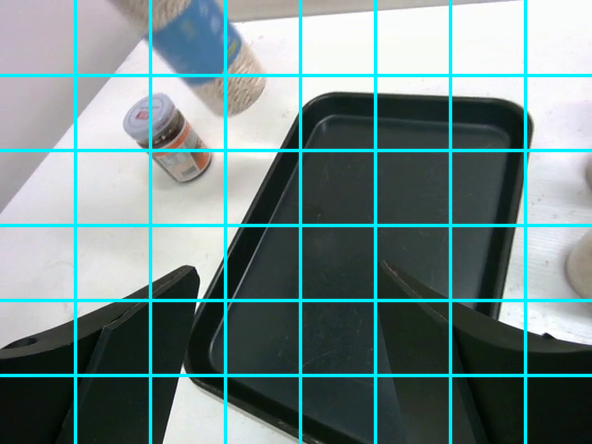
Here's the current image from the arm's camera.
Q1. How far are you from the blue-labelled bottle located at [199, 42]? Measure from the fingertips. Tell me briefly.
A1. The distance separating the blue-labelled bottle located at [199, 42] from the fingertips is 0.189 m.

